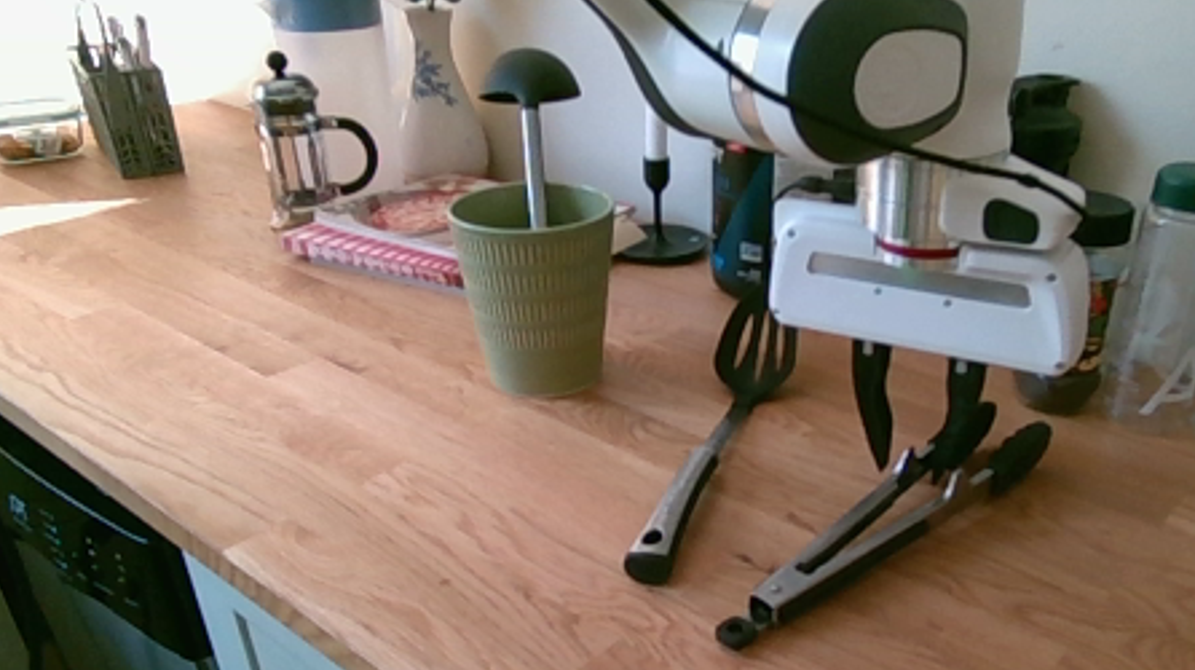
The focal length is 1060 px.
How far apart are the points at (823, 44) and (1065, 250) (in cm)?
19.0
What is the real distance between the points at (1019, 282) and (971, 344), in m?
0.048
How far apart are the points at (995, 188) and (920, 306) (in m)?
0.089
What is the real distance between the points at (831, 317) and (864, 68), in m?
0.202
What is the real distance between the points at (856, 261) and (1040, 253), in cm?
11.8
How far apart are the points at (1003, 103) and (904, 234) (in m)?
0.087
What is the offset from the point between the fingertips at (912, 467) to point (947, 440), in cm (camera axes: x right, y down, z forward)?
1.6, -1.7, -3.6
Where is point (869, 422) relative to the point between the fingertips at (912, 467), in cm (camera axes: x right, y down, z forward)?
-3.1, -3.0, -1.1
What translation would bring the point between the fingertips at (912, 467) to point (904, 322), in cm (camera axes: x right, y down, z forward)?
-1.7, -8.9, -6.4
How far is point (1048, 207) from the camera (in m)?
0.571
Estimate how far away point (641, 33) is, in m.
0.567
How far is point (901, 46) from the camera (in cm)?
50.2
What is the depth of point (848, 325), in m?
0.674
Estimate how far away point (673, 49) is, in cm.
56.3
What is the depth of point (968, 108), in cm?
56.5
